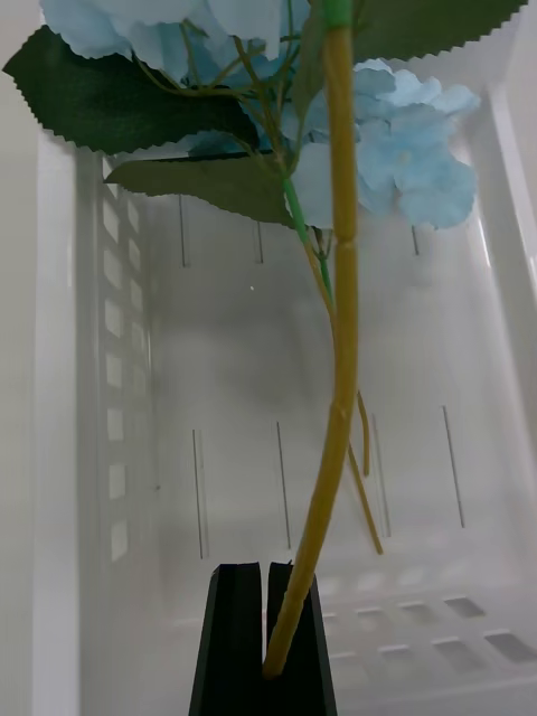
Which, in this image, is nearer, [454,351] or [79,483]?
[79,483]

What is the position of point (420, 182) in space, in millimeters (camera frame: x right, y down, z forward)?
(72, -82, 204)

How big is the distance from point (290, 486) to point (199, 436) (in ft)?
0.204

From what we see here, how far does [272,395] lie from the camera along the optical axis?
10.79 inches

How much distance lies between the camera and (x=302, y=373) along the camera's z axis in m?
0.278

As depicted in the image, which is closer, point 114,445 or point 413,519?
point 114,445

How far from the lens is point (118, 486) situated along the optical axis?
202 millimetres

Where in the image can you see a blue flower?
(337, 337)

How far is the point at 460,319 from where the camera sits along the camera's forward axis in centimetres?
29.3

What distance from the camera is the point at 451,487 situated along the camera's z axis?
27.0cm

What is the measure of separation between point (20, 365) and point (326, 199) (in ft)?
0.686

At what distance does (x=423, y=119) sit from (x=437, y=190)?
0.037 metres

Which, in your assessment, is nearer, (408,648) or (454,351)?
(408,648)

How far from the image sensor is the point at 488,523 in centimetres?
26.7

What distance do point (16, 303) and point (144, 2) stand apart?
20.1cm

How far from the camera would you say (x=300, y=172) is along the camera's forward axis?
0.677ft

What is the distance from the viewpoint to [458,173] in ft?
0.693

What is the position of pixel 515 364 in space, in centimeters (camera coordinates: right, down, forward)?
(16.4, 0.4, 28.6)
